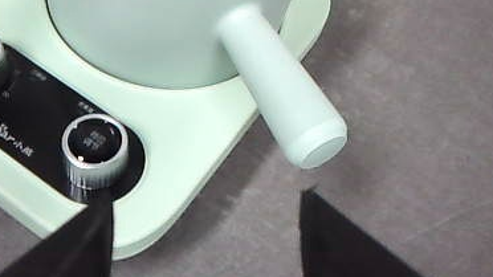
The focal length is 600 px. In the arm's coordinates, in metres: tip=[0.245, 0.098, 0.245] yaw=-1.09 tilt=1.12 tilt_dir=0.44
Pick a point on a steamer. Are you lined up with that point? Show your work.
Steamer: at (157, 12)
Where the gripper would land if lowered vertically: below the picture
Gap right in the picture ≈ -0.016 m
Gap up in the picture ≈ 0.160 m
Picture right, in the arm's axes = (cos(yaw), sin(yaw)) = (cos(-1.09), sin(-1.09)) = (0.462, -0.887)
Picture up, in the arm's axes = (-sin(yaw), cos(yaw)) = (0.887, 0.462)
Move = gap right × picture right + gap up × picture up = -0.016 × (0.462, -0.887) + 0.160 × (0.887, 0.462) = (0.135, 0.088) m
Target = tip + move = (0.245, 0.098) + (0.135, 0.088) = (0.380, 0.186) m
Length of the move = √(0.135² + 0.088²) = 0.161 m
Lined up (within 0.02 m)? 0.161 ≥ 0.02, so no
